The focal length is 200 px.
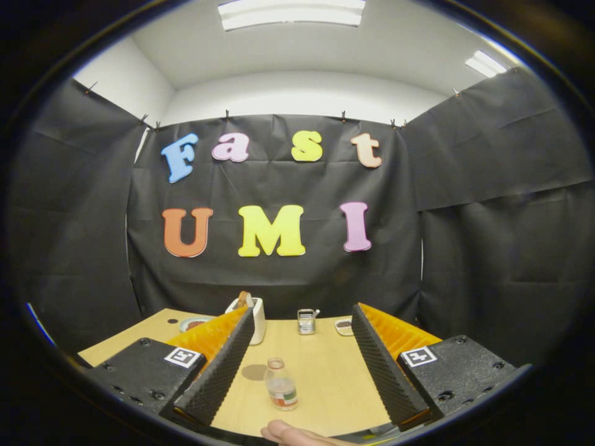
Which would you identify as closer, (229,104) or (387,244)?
(387,244)

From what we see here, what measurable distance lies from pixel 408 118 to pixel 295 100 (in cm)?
94.5

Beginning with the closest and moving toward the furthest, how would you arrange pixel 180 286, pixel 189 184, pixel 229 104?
1. pixel 180 286
2. pixel 189 184
3. pixel 229 104

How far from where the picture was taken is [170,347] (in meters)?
0.066

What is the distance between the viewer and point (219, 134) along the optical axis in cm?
116.8

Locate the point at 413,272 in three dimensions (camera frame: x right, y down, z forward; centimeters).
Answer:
(68.5, 33.5, 103.3)

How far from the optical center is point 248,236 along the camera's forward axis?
104.2 centimetres

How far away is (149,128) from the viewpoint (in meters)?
1.150

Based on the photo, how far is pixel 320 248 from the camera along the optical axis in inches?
40.84

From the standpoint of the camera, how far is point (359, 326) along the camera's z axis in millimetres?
125

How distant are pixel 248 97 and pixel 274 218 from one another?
48.29 inches

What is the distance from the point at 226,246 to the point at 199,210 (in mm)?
285

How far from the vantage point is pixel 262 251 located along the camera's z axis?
1030 mm

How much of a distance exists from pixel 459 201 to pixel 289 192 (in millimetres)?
926

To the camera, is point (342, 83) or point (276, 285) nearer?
point (276, 285)

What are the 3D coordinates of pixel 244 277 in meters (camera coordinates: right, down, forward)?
(-0.276, 0.323, 0.993)

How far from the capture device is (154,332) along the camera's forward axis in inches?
23.37
